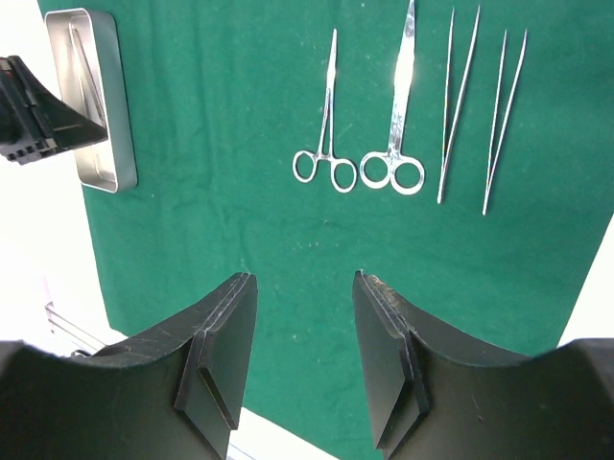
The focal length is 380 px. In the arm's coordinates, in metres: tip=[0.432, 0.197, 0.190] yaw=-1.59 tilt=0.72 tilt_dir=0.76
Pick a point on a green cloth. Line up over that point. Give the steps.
Green cloth: at (226, 74)
Where the gripper would land: (422, 181)
Error right in the image ≈ -0.193 m
Error up in the image ≈ 0.077 m
Image right, in the arm's axes = (cos(yaw), sin(yaw)) = (cos(-1.59), sin(-1.59)) = (-0.019, -1.000)
Image up, in the arm's axes = (-sin(yaw), cos(yaw)) = (1.000, -0.019)
Move = error right × image right + error up × image up = -0.193 × (-0.019, -1.000) + 0.077 × (1.000, -0.019) = (0.081, 0.192) m
New position = tip + move = (0.432, 0.197) + (0.081, 0.192) = (0.513, 0.389) m
Length of the move = √(0.081² + 0.192²) = 0.208 m
Already lined up (within 0.02 m)? 0.208 ≥ 0.02, so no
